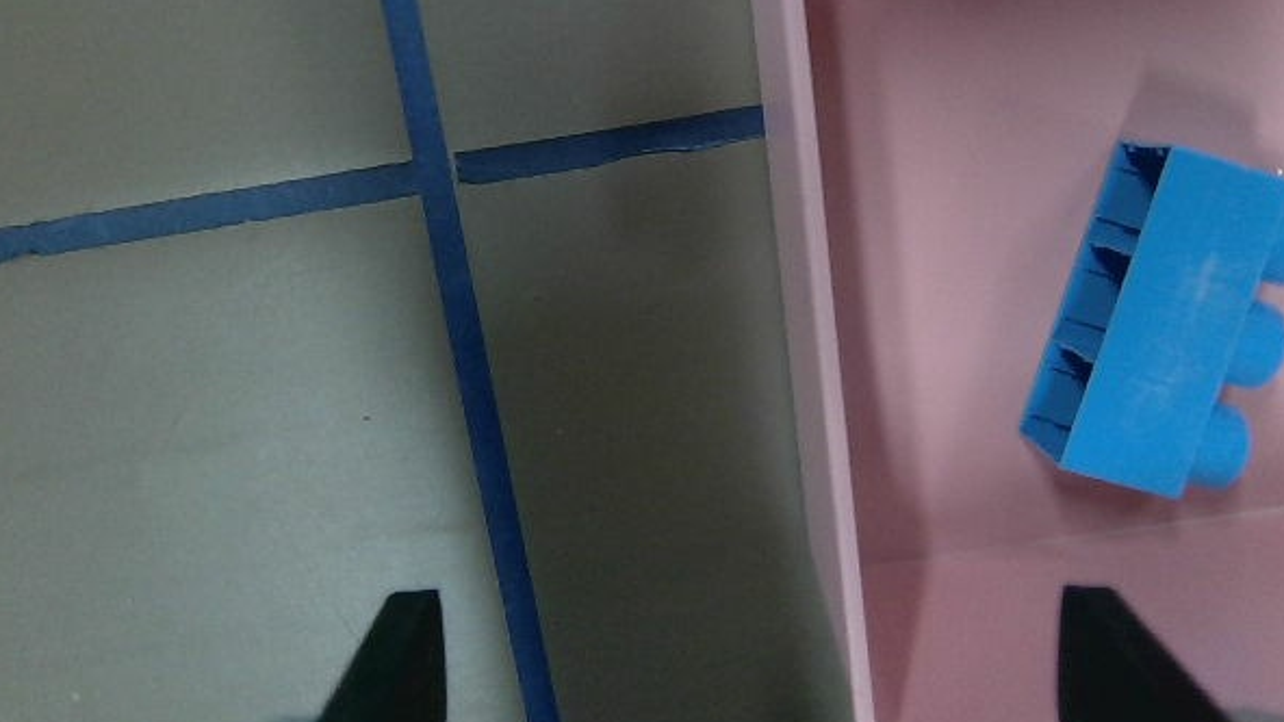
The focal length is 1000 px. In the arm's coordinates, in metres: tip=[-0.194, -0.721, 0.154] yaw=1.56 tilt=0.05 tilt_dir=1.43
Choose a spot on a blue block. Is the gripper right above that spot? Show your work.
Blue block: at (1161, 326)
Going straight down, the gripper lands at: (691, 363)
Gap right in the image ≈ 0.132 m
Gap up in the image ≈ 0.015 m
Image right, in the arm's axes = (cos(yaw), sin(yaw)) = (cos(1.56), sin(1.56)) = (0.011, 1.000)
Image up, in the arm's axes = (-sin(yaw), cos(yaw)) = (-1.000, 0.011)
Move = gap right · image right + gap up · image up = 0.132 · (0.011, 1.000) + 0.015 · (-1.000, 0.011) = (-0.014, 0.132) m
Goal = tip + move = (-0.194, -0.721) + (-0.014, 0.132) = (-0.208, -0.589) m
Length of the move = √((-0.014)² + 0.132²) = 0.133 m
Lined up (within 0.02 m)? 0.133 ≥ 0.02, so no
